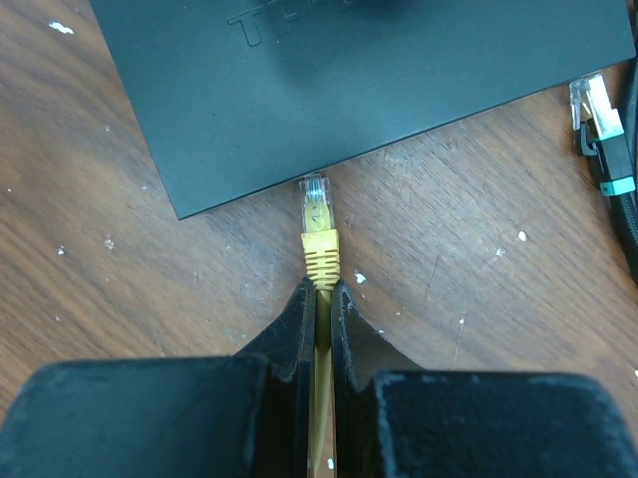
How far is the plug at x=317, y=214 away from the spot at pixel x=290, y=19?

From the plug at x=317, y=214 to the spot at pixel x=290, y=19 it is 6.4 cm.

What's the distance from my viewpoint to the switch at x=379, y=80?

The switch at x=379, y=80 has a depth from the camera of 12.6 cm.

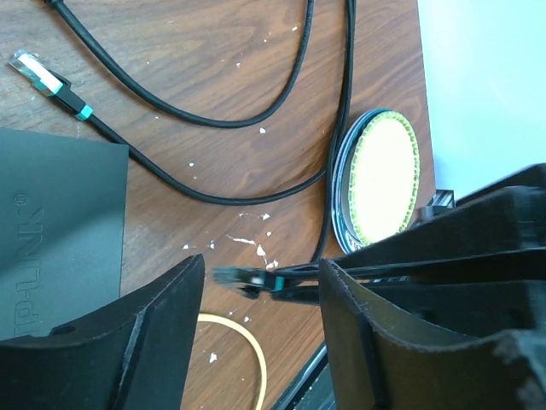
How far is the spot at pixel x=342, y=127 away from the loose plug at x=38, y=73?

From the spot at pixel x=342, y=127 to the loose plug at x=38, y=73 it is 29.2 cm.

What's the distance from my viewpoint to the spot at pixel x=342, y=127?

The spot at pixel x=342, y=127 has a depth from the camera of 38.7 cm.

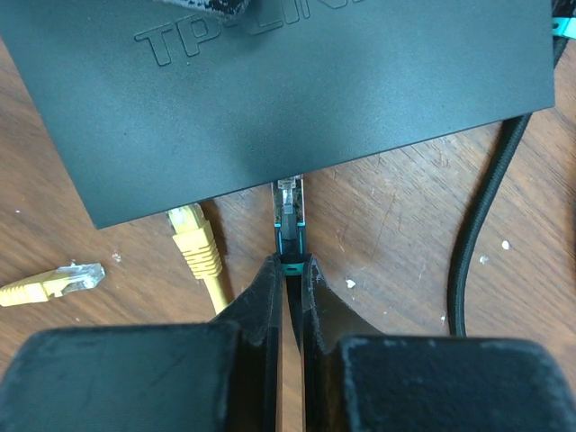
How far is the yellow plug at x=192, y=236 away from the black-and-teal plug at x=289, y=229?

From the yellow plug at x=192, y=236 to the black-and-teal plug at x=289, y=229 it is 3.8 cm.

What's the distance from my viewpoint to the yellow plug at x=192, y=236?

The yellow plug at x=192, y=236 has a depth from the camera of 13.6 cm.

